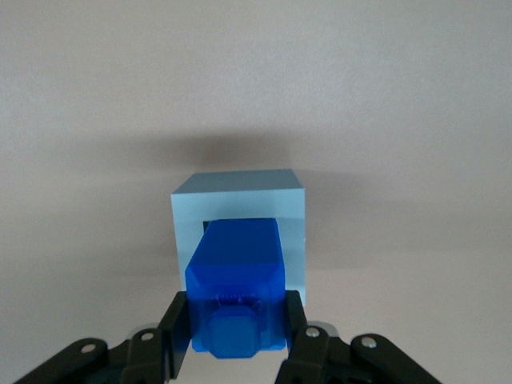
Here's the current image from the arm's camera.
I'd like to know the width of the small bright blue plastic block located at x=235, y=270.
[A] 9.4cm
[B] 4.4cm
B

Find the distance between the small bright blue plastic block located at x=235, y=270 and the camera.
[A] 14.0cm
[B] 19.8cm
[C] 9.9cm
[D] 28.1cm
A

